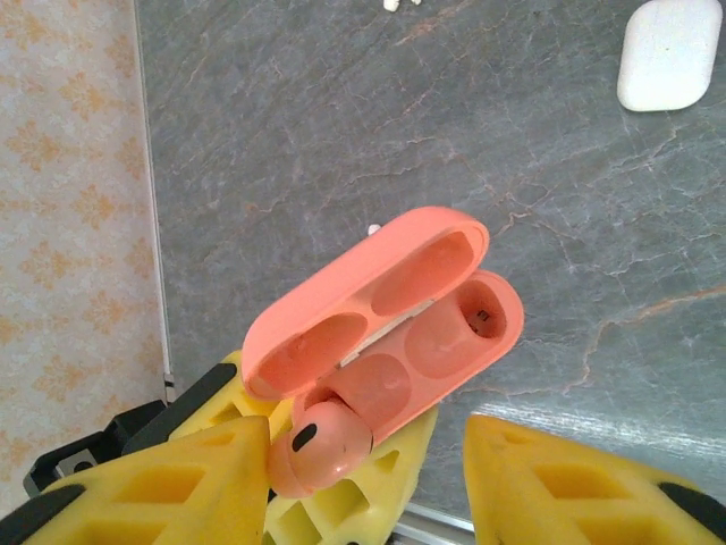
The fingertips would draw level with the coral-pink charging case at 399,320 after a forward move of seventeen millimetres.
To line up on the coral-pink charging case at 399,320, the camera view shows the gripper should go up.
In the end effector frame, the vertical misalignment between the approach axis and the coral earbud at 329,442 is three millimetres down.
